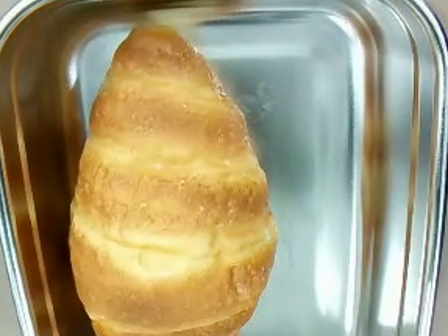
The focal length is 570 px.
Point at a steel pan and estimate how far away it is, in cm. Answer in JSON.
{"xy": [320, 238], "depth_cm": 21.3}
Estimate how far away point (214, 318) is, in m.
0.175
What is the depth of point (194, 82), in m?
0.168
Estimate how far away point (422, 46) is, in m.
0.142
